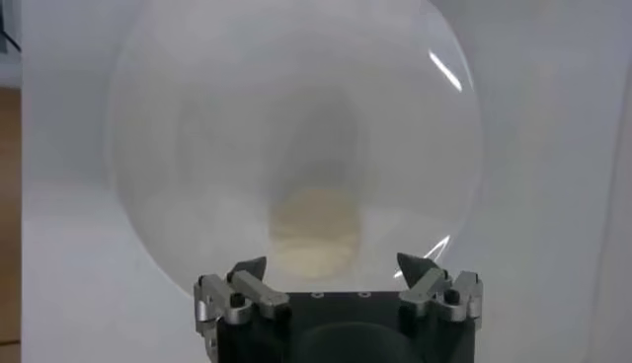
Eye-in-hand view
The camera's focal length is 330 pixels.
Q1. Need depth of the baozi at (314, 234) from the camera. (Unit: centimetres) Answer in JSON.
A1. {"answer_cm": 29.7}

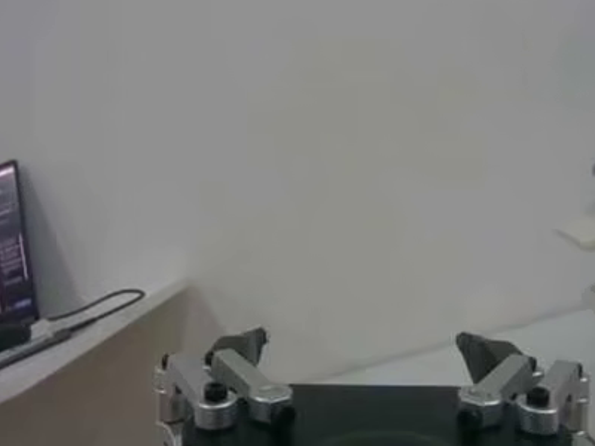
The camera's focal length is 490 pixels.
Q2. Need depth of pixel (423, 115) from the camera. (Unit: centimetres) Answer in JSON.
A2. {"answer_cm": 63.7}

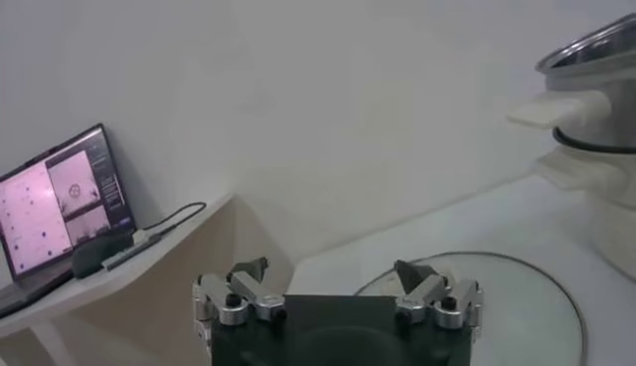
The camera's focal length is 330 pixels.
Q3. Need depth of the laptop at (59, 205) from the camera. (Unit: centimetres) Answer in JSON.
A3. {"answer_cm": 73.0}

